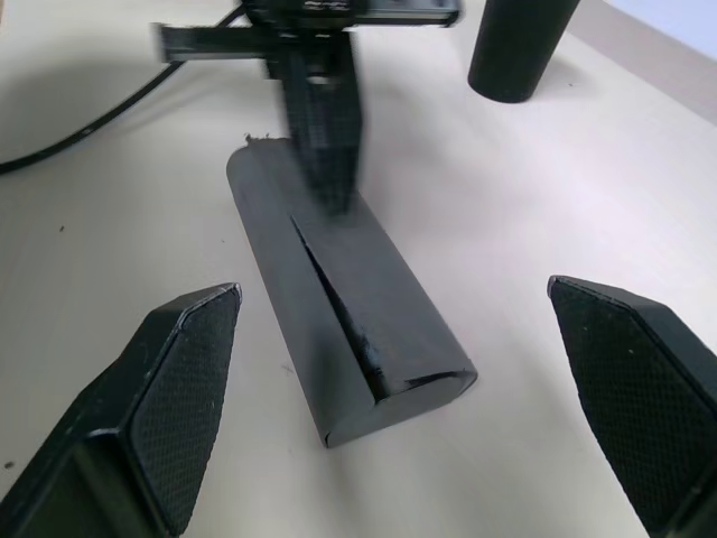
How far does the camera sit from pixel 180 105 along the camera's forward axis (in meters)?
0.30

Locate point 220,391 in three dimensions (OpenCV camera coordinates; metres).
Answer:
(-0.026, 0.025, 0.088)

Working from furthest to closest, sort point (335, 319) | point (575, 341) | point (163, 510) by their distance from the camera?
point (335, 319)
point (575, 341)
point (163, 510)

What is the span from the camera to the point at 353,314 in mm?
165

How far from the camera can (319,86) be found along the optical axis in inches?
6.87

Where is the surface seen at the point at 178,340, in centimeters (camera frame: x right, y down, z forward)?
(-2.8, 1.1, 7.0)

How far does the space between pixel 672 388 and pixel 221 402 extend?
0.08 metres

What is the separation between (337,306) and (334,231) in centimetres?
3.9

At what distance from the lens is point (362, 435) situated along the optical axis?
6.65 inches

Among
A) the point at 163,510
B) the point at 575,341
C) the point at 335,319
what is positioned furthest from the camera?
the point at 335,319

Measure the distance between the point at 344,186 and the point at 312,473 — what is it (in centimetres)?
11.3

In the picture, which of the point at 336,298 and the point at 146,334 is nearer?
the point at 146,334

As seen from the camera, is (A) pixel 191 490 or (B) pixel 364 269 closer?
(A) pixel 191 490

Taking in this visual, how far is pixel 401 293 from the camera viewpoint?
18.0 centimetres

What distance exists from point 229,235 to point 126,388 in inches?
7.09

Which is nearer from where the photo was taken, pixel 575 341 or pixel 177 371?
pixel 177 371

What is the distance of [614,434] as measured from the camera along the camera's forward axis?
77 millimetres

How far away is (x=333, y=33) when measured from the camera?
0.18 m

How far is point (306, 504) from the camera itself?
0.495 ft

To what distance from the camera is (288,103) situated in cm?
17.6

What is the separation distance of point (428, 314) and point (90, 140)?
0.23 m

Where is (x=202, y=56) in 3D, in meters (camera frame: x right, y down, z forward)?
(-0.064, -0.089, 0.186)

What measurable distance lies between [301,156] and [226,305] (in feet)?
0.32
